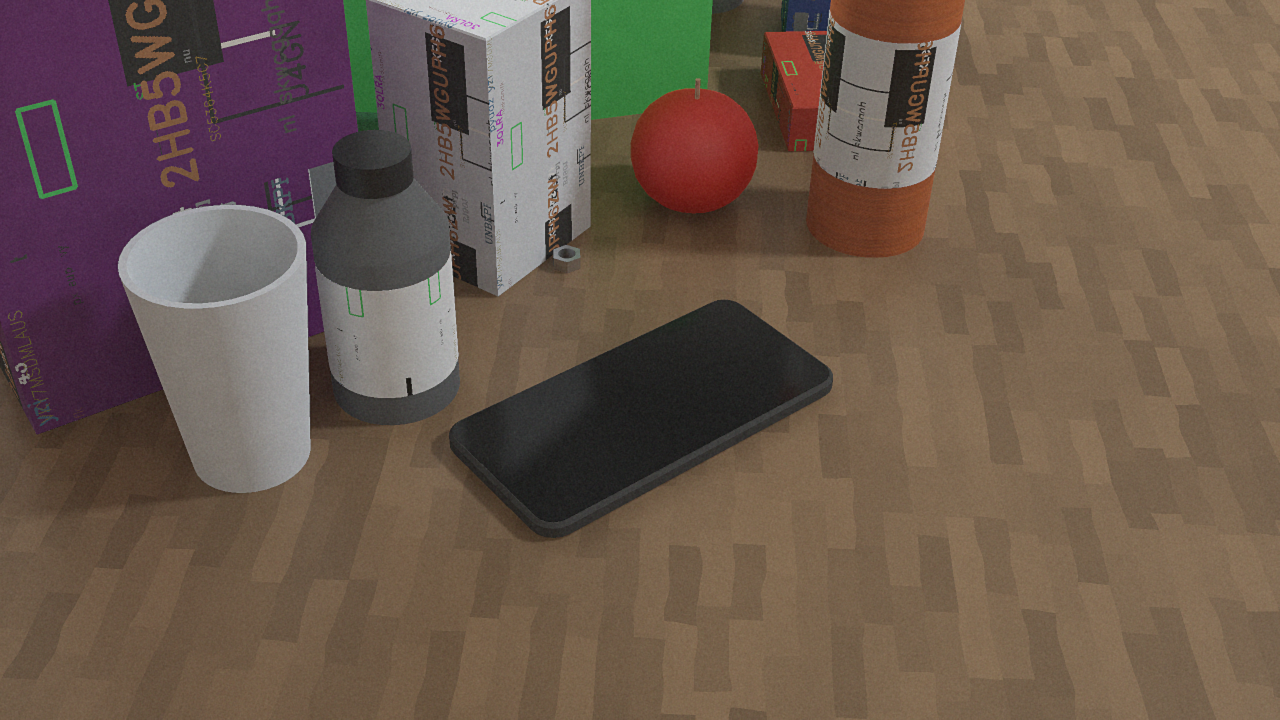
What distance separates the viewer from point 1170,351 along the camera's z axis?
2.145 feet

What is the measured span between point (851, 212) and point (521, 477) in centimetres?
22.9

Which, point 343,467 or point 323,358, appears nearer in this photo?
point 343,467

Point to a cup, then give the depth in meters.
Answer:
(228, 345), 0.513 meters

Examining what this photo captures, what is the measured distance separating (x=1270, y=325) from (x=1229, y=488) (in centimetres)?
12.4

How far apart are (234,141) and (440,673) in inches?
8.99

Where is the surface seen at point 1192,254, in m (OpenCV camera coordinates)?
(0.276, -0.053, 0.716)

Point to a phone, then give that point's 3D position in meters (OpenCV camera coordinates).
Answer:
(637, 416), at (-0.001, 0.024, 0.597)

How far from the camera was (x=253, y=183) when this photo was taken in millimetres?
587

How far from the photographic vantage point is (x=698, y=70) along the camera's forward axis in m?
0.808

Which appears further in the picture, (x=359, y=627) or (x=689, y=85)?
(x=689, y=85)

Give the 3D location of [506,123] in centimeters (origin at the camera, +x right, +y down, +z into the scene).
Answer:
(-5.8, -10.3, 62.6)

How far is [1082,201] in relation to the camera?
75.2 centimetres

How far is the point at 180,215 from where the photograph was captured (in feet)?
1.785

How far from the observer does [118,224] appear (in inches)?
22.10

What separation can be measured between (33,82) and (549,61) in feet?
0.716

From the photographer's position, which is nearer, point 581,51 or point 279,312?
point 279,312

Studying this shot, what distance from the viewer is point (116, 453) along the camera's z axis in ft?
1.917

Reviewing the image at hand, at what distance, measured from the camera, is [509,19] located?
606mm
